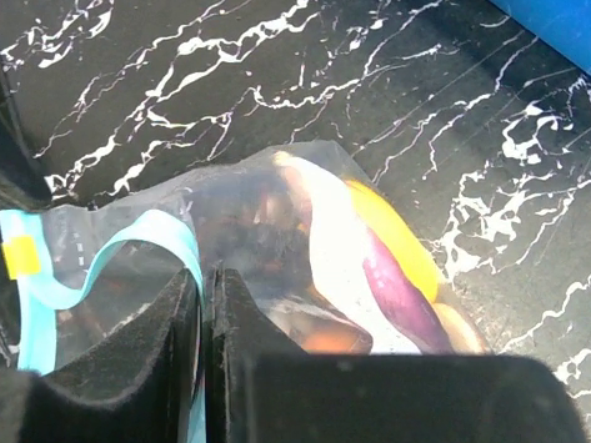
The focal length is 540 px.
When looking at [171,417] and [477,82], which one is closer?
[171,417]

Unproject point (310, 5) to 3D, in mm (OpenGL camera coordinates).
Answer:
(11, 167, -419)

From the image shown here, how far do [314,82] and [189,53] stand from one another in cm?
10.6

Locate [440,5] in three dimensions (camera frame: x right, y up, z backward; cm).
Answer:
(10.3, 15.7, -40.3)

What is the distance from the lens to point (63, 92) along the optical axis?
0.441 meters

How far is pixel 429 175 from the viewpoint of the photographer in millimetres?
382

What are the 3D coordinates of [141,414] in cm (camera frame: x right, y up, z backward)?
(-2.0, -2.5, -6.8)

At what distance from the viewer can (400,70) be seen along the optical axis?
399 mm

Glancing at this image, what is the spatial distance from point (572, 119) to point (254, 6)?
9.55 inches

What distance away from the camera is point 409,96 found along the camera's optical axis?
0.395 m

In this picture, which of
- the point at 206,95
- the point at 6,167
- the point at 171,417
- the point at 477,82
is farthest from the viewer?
the point at 206,95

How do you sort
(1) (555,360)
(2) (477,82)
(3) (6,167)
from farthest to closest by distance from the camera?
(2) (477,82) > (1) (555,360) > (3) (6,167)

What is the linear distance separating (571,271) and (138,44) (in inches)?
14.17

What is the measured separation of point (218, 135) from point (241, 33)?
86 mm

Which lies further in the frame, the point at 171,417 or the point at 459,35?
the point at 459,35

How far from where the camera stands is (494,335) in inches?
14.09

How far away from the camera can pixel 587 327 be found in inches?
13.83

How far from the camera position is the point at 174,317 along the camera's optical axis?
0.106 metres

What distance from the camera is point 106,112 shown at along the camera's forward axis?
16.95 inches

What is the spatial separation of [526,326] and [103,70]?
370mm

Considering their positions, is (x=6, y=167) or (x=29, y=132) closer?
(x=6, y=167)

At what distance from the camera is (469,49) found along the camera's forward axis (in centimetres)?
39.4

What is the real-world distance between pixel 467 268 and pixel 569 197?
78 millimetres
